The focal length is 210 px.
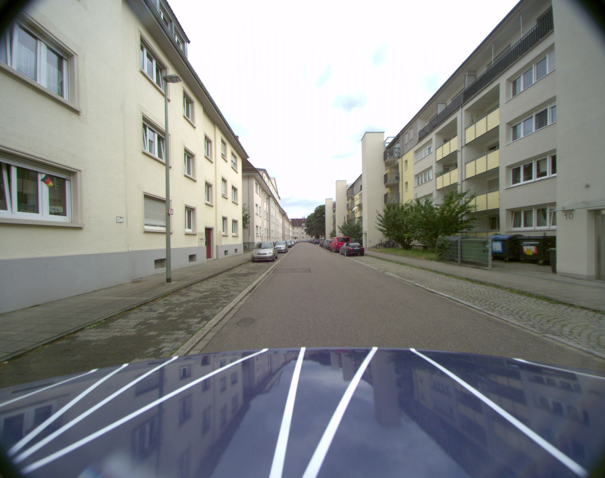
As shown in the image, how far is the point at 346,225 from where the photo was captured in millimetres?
44240

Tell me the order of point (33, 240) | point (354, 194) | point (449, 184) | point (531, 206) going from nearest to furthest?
point (33, 240), point (531, 206), point (449, 184), point (354, 194)

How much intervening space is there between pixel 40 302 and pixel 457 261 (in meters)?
15.6

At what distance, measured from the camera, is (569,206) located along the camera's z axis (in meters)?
7.23

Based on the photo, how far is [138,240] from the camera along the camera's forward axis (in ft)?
26.4

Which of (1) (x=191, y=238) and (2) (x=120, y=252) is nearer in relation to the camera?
(2) (x=120, y=252)

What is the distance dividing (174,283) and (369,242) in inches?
1018

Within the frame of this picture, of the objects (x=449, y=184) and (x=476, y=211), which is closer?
(x=476, y=211)

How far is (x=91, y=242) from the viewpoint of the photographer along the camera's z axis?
6.01 m

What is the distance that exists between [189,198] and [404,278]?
38.3ft

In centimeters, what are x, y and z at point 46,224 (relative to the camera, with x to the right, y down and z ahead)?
(-620, -41, 513)

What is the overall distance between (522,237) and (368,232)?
17.4 meters

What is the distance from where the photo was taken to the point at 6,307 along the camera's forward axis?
4.20 m

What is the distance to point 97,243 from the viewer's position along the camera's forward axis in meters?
6.19

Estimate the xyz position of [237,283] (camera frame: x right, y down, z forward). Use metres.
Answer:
(-2.60, 1.65, 8.34)

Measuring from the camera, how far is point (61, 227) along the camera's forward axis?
5445 millimetres

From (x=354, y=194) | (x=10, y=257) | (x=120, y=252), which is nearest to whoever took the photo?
(x=10, y=257)

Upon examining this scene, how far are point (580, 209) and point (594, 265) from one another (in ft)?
6.02

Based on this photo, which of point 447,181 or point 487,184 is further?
point 447,181

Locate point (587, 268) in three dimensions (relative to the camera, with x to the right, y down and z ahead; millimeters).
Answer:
(9232, 888, 6902)

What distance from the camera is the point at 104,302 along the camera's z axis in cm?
556

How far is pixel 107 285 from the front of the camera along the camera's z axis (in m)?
6.37

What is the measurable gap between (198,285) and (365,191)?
2717 cm
